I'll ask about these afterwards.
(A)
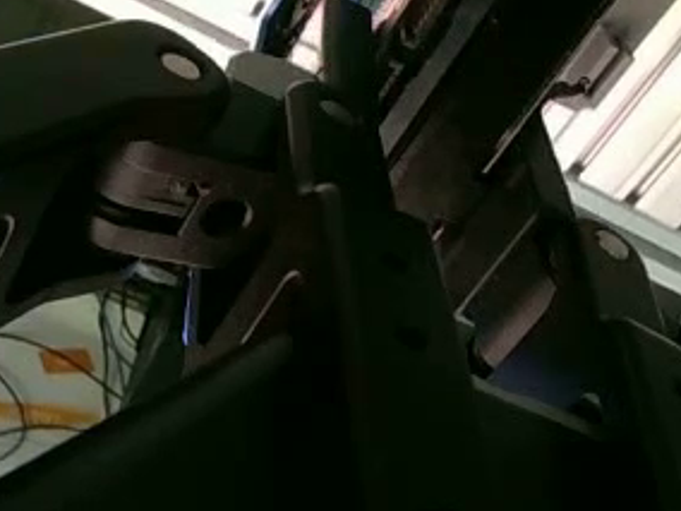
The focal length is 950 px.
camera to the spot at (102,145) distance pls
About 10.1cm
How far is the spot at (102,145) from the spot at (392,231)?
About 3.2cm
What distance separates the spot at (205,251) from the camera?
About 11.9cm
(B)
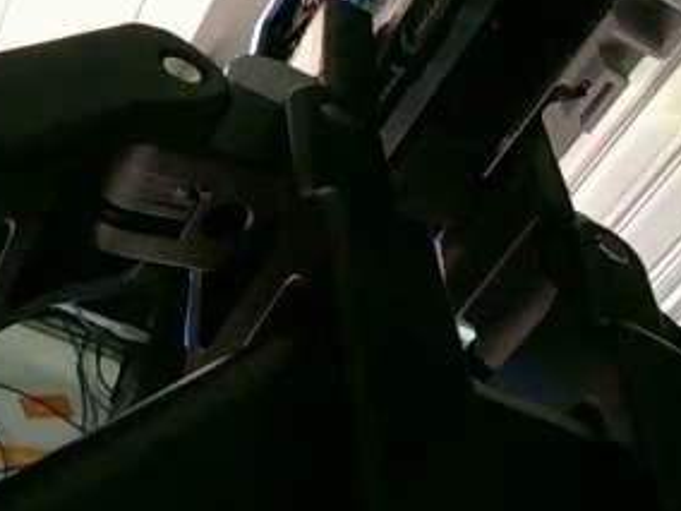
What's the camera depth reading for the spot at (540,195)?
About 13.2cm
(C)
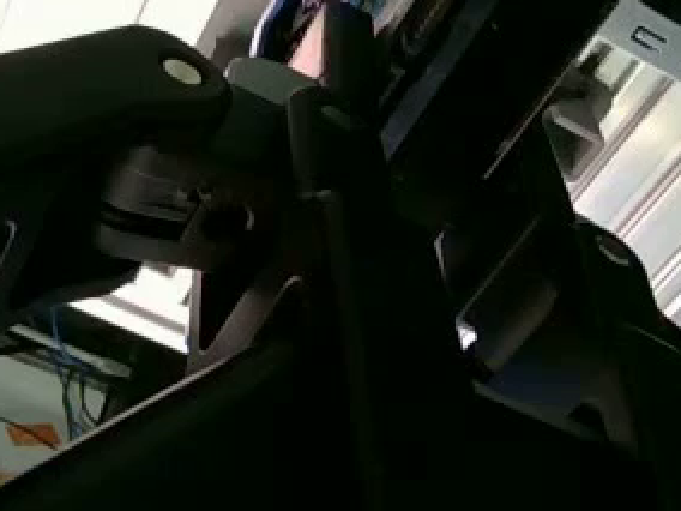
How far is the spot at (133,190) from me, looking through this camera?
About 10.4cm
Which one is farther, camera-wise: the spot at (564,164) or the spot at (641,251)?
The spot at (641,251)
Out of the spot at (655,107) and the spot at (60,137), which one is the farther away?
The spot at (655,107)
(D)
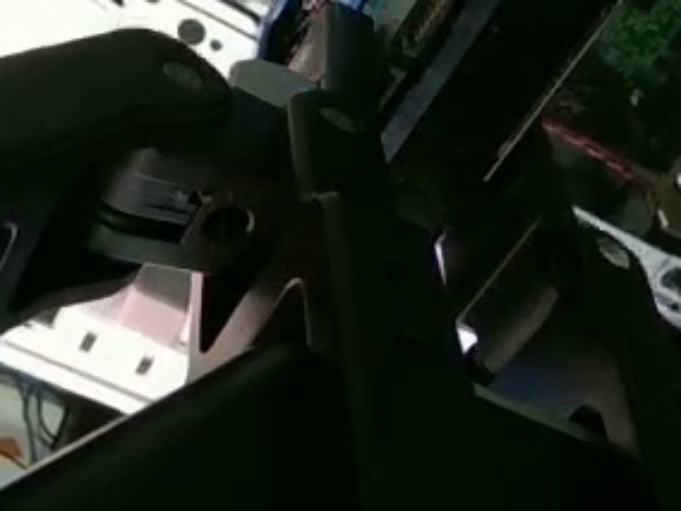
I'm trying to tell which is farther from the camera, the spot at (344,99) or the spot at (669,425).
The spot at (344,99)
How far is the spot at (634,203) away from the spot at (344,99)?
About 26.8cm
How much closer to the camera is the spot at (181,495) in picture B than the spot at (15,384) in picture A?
156.1cm
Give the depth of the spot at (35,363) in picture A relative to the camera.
About 159.8cm
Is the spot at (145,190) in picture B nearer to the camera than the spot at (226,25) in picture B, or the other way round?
The spot at (145,190) in picture B
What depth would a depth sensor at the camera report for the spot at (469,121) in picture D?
About 13.7cm
